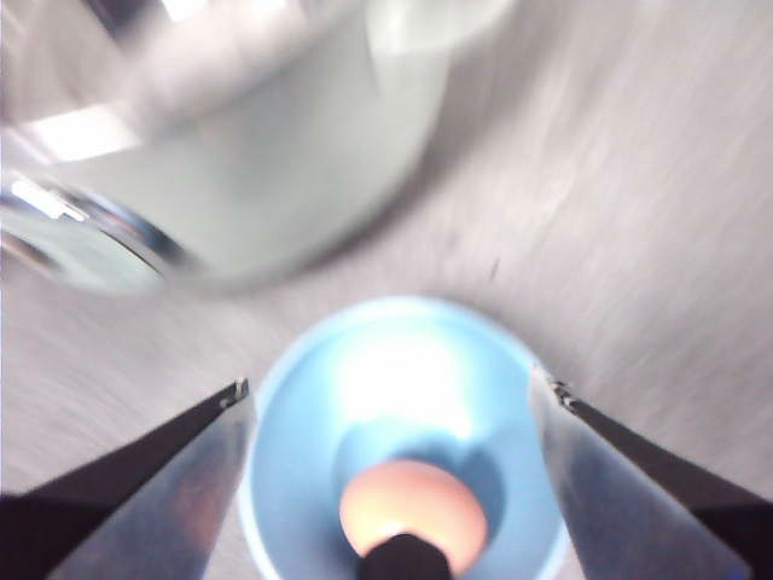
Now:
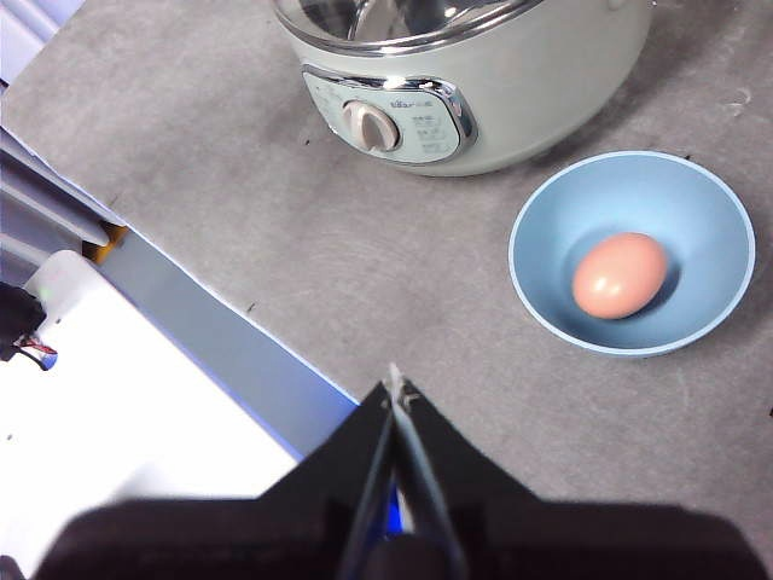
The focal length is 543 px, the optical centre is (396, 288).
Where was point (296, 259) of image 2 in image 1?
out of view
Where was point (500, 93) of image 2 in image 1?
[205, 212]
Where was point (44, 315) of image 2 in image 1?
out of view
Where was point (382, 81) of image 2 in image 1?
out of view
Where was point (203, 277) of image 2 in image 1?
out of view
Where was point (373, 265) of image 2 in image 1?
[61, 419]
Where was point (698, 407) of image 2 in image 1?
out of view
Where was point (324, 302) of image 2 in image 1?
out of view
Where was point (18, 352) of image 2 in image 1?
out of view
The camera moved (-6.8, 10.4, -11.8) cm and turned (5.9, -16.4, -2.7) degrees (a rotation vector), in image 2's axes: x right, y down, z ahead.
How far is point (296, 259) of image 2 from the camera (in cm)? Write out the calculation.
In image 1: out of view, so can't triangulate
Depth ≈ 43.7 cm
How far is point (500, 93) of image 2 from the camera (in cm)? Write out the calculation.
In image 1: (205, 212)
Lens distortion: small
Without the rotation = (205, 212) rotated by (-5.9, 16.4, 2.7) degrees = (371, 267)
Disparity in y = 267 - 93 = 174 px
Pixels from centre = 267 - 288 = -21 px
Depth = (focal length * move down - pixels from centre * move ahead) / disparity = (543 * 10.4 - (-21) * (-11.8)) / 174 = (5647.2 - 247.8) / 174 = 5399.4 / 174 = 31.0 cm
